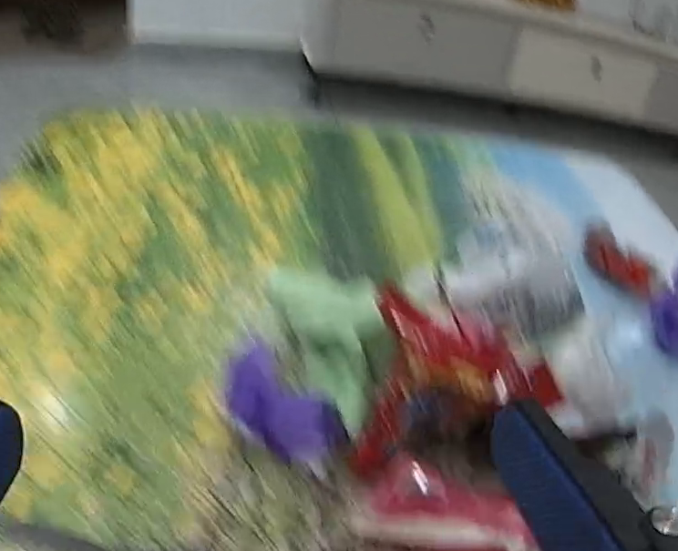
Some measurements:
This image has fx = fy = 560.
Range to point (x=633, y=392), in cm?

about 30.7 centimeters

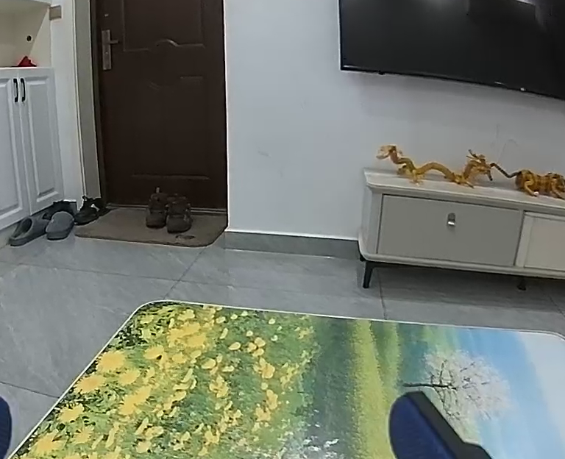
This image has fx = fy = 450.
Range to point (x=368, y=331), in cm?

about 53.5 centimeters

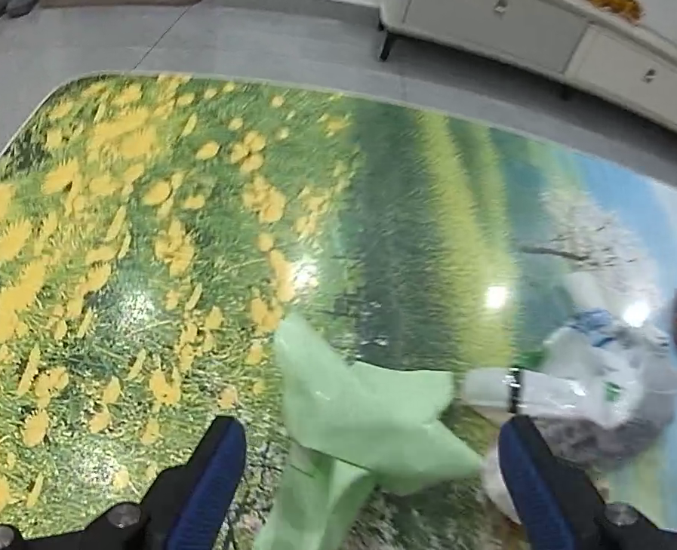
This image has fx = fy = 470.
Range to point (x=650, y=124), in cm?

about 168.2 centimeters

